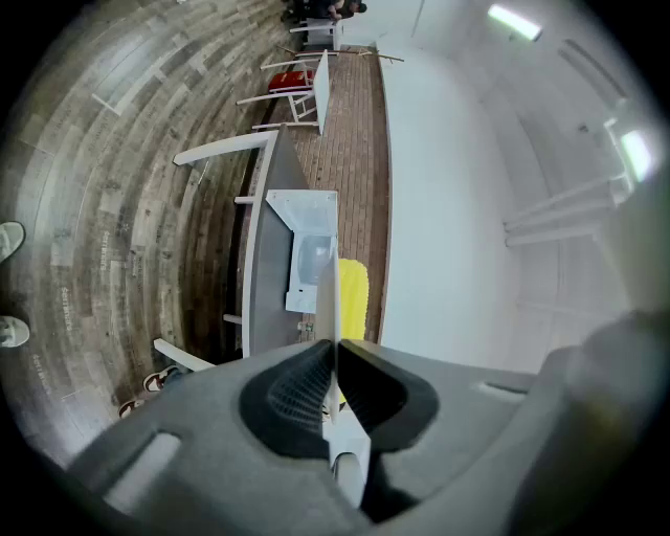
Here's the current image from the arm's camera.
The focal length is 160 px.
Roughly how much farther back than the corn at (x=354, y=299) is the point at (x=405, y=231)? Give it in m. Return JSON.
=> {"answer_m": 1.04}
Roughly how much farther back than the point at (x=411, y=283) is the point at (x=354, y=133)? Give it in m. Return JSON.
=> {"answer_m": 0.19}
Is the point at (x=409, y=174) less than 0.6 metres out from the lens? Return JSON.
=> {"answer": false}
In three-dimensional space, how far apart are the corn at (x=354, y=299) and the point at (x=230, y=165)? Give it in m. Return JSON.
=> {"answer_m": 1.63}
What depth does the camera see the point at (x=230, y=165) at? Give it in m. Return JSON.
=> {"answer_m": 1.11}
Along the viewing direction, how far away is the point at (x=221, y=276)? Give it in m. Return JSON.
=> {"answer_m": 1.22}
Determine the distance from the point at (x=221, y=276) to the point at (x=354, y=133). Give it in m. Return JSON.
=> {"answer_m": 1.94}
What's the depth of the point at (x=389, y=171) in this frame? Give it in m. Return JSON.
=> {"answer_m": 1.26}
